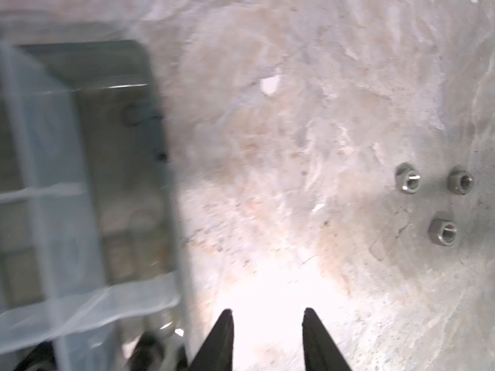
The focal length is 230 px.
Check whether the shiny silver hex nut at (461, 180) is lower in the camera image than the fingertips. no
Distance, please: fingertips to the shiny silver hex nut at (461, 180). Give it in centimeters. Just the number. 26.0
